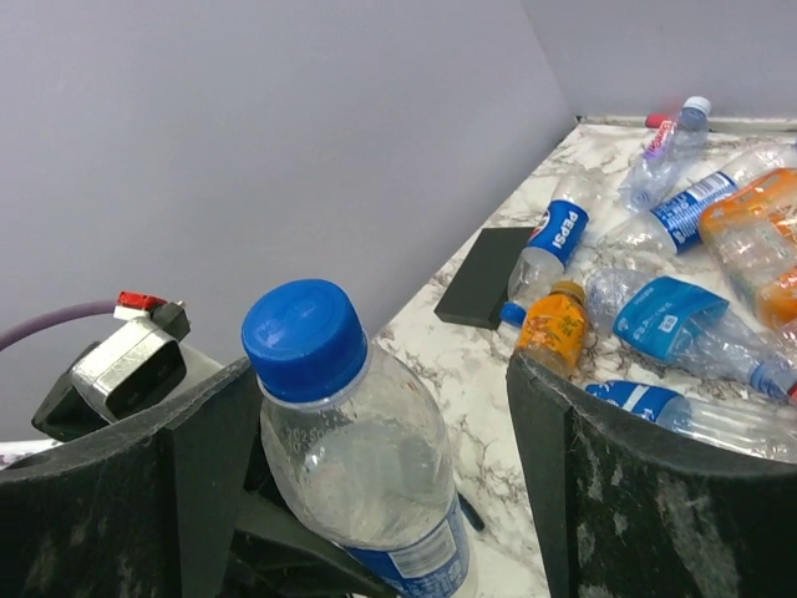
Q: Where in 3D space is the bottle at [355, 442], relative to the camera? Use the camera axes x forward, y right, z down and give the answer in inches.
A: 6.6, -0.6, 1.9
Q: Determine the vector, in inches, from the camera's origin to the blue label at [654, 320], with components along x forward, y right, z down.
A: 17.8, 9.3, 0.7
